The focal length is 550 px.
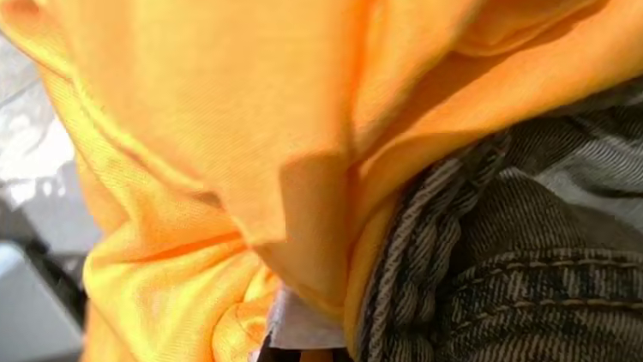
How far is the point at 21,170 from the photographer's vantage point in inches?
30.30

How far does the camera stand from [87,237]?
732 millimetres

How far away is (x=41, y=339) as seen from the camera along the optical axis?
18.90 inches

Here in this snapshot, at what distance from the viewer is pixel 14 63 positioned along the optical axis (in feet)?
2.731

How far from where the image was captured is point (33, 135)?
78.8 cm

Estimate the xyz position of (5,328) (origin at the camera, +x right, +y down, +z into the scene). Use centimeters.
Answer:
(-28.2, 13.1, 48.9)

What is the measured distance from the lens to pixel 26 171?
0.768 m

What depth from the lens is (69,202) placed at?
748 mm

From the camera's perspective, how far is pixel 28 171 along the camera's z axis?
0.768 m

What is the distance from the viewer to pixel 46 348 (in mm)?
478
